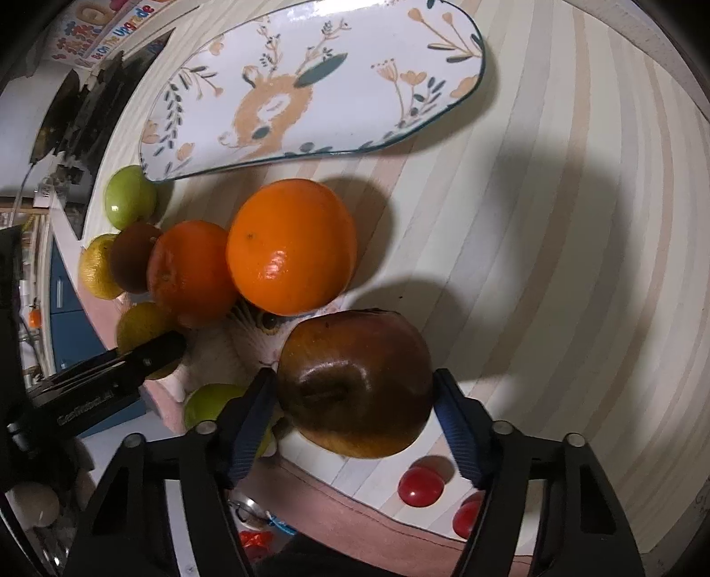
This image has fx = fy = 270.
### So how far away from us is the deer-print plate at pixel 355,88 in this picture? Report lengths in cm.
Around 12.4 centimeters.

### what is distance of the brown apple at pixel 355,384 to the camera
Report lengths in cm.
About 8.8 centimeters from the camera.

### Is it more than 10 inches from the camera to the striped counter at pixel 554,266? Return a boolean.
false

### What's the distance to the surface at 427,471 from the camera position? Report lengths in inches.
It's about 5.0 inches away.

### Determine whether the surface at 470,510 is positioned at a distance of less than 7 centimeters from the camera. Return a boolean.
false

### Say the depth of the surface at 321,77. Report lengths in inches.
Approximately 5.1 inches.

